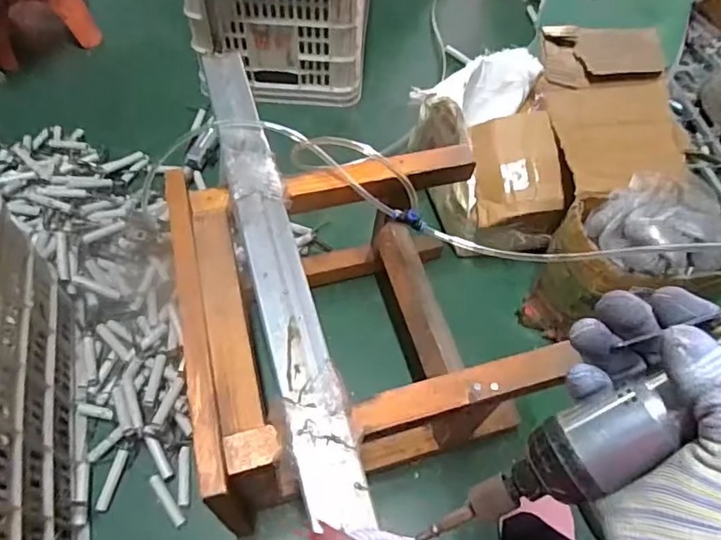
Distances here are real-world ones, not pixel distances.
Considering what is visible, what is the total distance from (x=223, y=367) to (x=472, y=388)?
260 millimetres

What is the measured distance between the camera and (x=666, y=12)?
1.187 m

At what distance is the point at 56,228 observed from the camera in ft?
2.889

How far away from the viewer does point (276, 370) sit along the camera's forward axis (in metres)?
0.525

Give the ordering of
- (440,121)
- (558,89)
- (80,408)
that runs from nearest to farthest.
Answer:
(80,408)
(558,89)
(440,121)

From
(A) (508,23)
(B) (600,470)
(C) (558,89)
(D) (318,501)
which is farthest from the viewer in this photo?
(A) (508,23)

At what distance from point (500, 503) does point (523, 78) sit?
0.864m

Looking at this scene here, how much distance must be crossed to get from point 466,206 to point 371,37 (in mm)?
667

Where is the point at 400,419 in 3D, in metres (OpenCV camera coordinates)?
(0.040, 0.150, 0.543)

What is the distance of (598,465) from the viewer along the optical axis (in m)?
0.251

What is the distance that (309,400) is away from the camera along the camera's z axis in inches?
19.98

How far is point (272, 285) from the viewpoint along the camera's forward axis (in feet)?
1.881

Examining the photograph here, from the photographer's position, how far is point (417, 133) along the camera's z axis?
3.432 feet

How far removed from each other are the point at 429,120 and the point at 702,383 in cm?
84.0

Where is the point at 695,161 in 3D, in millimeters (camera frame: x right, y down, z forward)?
(678, -221, 1088)

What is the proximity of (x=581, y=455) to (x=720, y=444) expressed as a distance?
2.23 inches

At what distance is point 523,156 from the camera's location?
85.6 cm

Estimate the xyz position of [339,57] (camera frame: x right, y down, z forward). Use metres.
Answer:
(-0.043, -0.434, 1.087)

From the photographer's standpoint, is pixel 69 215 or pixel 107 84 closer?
pixel 69 215

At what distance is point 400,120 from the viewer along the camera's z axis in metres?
1.152

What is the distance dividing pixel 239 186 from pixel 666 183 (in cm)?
61.0

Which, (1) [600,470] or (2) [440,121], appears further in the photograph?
(2) [440,121]

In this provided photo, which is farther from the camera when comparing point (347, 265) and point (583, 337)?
point (347, 265)
